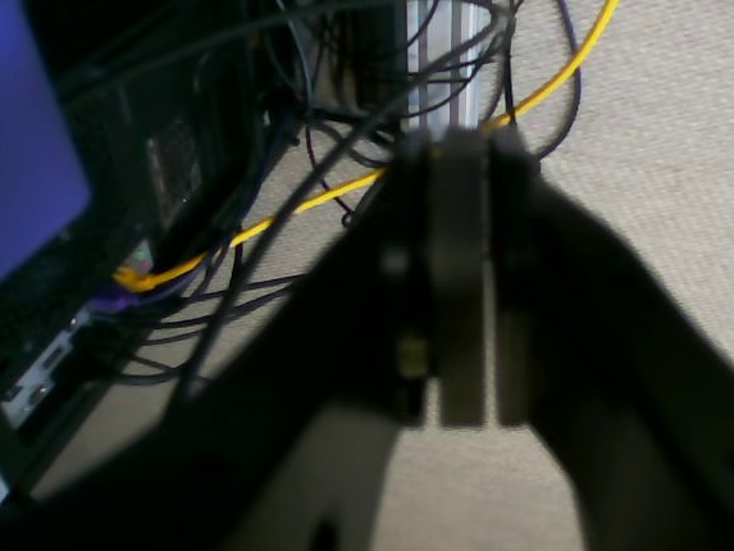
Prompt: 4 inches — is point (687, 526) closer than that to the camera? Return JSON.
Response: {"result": true}

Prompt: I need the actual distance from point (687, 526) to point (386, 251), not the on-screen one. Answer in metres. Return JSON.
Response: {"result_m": 0.047}

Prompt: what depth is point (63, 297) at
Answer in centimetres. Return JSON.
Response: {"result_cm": 44.1}

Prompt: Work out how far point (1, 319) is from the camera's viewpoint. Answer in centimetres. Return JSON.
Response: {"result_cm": 40.0}

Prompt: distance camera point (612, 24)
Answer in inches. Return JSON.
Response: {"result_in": 21.1}

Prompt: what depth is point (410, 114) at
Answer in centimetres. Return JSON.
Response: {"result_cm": 62.4}

